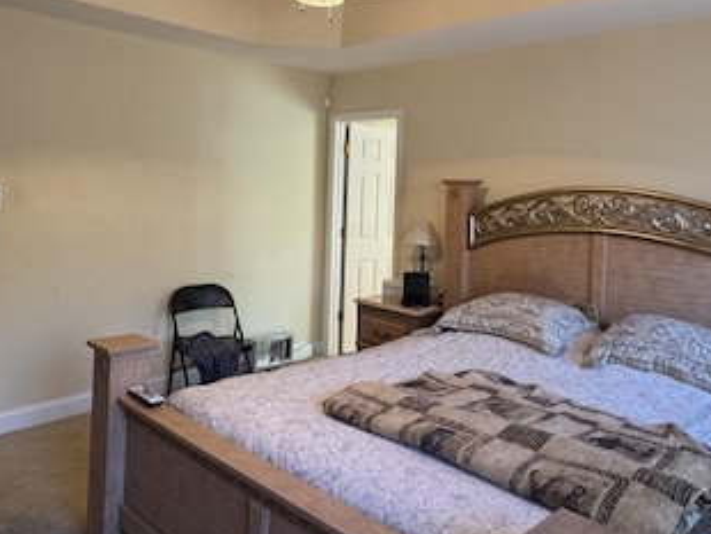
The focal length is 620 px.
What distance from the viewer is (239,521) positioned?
6.61 ft

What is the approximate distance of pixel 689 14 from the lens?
286cm

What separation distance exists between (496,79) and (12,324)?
3.24 metres

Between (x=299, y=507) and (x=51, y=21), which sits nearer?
(x=299, y=507)

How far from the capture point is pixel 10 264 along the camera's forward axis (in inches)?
149

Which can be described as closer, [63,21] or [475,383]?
[475,383]

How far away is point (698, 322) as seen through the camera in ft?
9.54

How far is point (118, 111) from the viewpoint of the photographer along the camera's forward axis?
4011 millimetres

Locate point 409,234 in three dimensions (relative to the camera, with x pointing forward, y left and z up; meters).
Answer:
(4.13, -0.38, 0.23)

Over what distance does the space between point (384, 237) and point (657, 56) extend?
107 inches

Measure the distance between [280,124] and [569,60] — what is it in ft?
7.46

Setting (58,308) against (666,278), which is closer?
(666,278)

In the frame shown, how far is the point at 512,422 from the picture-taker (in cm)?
202

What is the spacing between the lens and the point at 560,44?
344cm

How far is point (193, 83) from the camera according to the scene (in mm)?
4284

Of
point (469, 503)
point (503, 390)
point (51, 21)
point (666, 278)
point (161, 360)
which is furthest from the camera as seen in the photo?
point (161, 360)

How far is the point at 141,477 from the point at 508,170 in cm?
259

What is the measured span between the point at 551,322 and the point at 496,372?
484 millimetres

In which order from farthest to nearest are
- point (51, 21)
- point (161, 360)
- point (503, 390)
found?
1. point (161, 360)
2. point (51, 21)
3. point (503, 390)

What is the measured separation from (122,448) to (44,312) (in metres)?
1.73

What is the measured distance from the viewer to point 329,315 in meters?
5.20

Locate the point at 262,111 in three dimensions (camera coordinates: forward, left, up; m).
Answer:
(4.67, 0.67, 1.20)

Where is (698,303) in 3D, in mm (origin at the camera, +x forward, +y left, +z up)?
(2907, -1693, -171)
